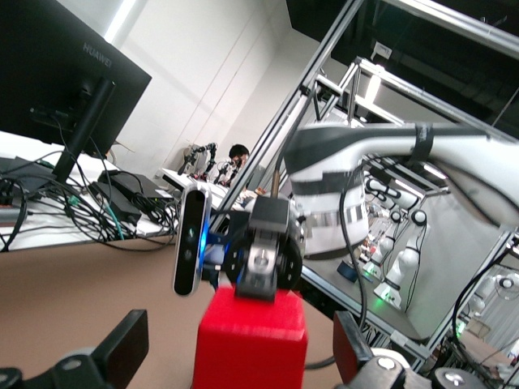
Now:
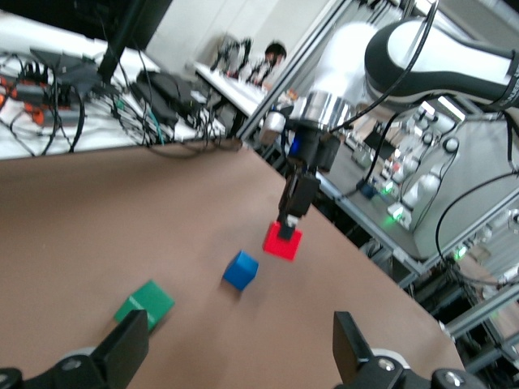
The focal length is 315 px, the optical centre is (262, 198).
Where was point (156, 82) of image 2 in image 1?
[117, 180]
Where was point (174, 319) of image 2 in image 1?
out of view
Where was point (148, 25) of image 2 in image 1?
[110, 129]
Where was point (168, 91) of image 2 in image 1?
[130, 188]
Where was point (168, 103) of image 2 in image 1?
[130, 199]
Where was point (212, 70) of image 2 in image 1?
[179, 173]
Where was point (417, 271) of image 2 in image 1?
[422, 356]
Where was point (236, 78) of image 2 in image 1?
[204, 179]
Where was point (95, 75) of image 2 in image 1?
[47, 174]
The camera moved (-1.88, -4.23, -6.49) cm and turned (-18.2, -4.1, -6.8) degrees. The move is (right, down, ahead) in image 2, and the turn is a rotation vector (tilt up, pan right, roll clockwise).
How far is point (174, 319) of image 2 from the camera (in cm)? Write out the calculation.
Same point in image 1: out of view, so can't triangulate
Depth ≈ 48.5 cm
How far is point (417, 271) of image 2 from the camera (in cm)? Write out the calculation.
Same point in image 1: (422, 356)
Lens distortion: small
Corrected for the turn = (422, 356) rotated by (18.2, 4.1, 6.8) degrees = (419, 265)
Shift in y = 265 - 271 = -6 px, too small to triangulate
Depth ≈ 184.6 cm
